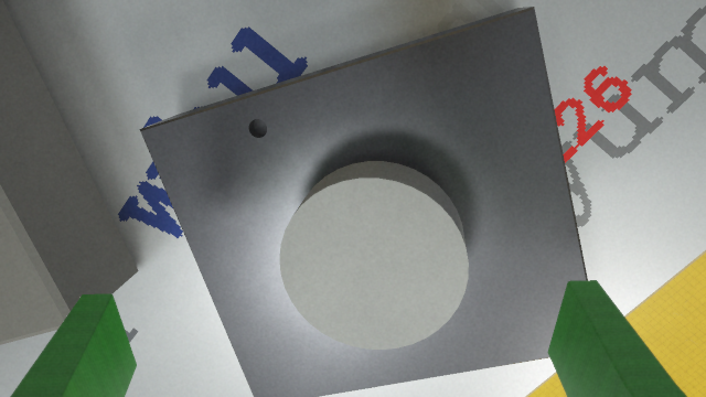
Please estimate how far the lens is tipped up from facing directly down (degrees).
21
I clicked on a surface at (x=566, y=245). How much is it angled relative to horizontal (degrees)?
0
